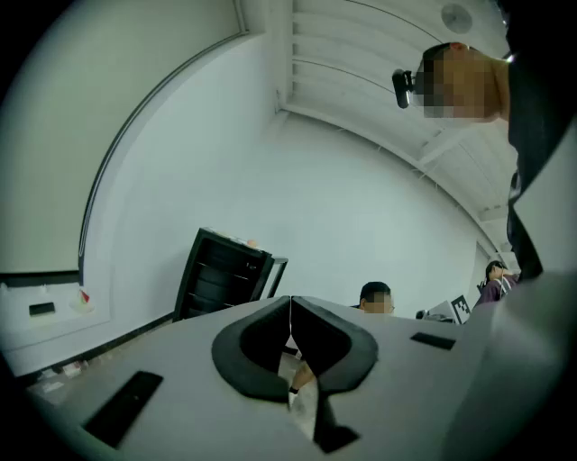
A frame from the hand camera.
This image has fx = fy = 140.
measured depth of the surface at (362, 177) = 1.42 metres
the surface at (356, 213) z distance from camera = 1.38 metres
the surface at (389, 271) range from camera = 1.33 metres
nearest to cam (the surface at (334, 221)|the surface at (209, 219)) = The surface at (209, 219)
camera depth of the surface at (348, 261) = 1.34 metres
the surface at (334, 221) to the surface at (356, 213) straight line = 0.27 metres
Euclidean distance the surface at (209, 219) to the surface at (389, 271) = 1.99 metres
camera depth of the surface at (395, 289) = 1.31 metres
